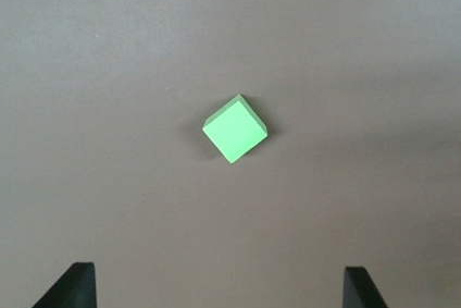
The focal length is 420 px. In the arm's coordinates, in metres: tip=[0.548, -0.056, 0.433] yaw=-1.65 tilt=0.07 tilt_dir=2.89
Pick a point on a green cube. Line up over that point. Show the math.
Green cube: at (235, 128)
Spot straight below the gripper: (242, 130)
Error right in the image ≈ -0.009 m
Error up in the image ≈ 0.002 m
Image right, in the arm's axes = (cos(yaw), sin(yaw)) = (cos(-1.65), sin(-1.65)) = (-0.079, -0.997)
Image up, in the arm's axes = (-sin(yaw), cos(yaw)) = (0.997, -0.079)
Move = error right * image right + error up * image up = -0.009 * (-0.079, -0.997) + 0.002 * (0.997, -0.079) = (0.003, 0.009) m
New position = tip + move = (0.548, -0.056) + (0.003, 0.009) = (0.551, -0.047) m
Distance to move = sqrt(0.003^2 + 0.009^2) = 0.009 m
Lined up already (within 0.02 m)? 0.009 < 0.02, so yes
